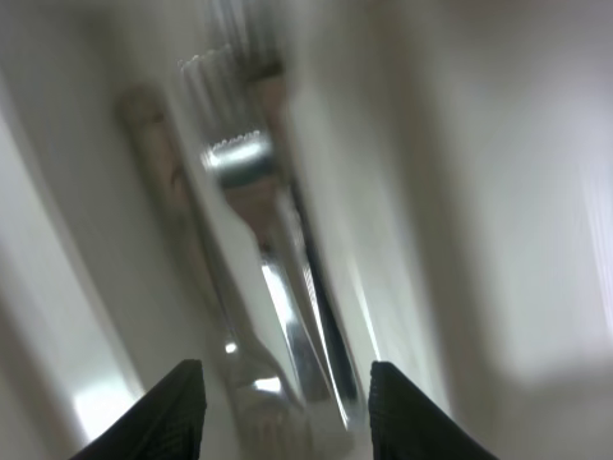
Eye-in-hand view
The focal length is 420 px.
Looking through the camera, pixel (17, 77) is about 14.4 centimetres away.
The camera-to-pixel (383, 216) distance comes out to 17.7 centimetres.
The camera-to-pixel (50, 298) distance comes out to 18.7 centimetres.
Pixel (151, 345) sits 18.1 centimetres from the camera.
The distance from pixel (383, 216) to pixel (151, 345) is 11.7 centimetres.
